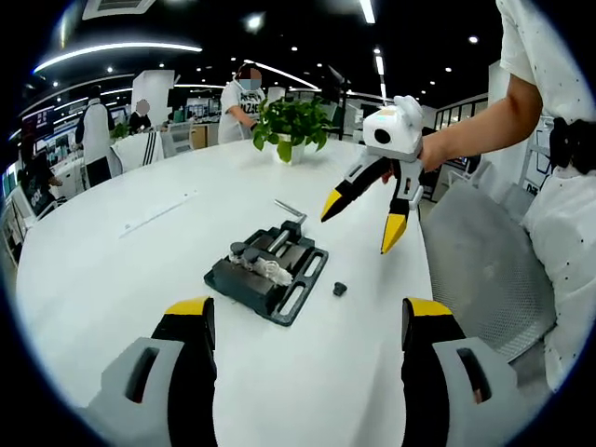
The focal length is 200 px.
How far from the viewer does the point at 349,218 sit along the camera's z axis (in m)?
0.465

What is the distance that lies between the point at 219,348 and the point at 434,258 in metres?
0.394

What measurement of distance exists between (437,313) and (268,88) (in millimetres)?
5916

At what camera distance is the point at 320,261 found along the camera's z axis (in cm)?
29.8

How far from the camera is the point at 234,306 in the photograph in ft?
0.719

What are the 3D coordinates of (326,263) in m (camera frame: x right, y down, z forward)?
(0.036, 0.076, 0.315)

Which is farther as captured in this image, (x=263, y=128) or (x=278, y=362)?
(x=263, y=128)

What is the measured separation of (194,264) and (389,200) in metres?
0.577

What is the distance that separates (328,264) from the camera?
31.3cm

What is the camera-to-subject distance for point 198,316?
0.256ft

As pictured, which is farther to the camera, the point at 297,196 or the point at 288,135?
the point at 288,135

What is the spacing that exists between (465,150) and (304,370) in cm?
38.2

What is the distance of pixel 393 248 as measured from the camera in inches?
14.51

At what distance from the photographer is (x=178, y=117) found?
8.480 feet

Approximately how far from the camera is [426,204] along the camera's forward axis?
93.11 inches

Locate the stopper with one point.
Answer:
[340,290]

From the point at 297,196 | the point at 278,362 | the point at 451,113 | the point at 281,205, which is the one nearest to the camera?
the point at 278,362

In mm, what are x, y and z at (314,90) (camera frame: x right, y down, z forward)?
(284, -3543, 4709)
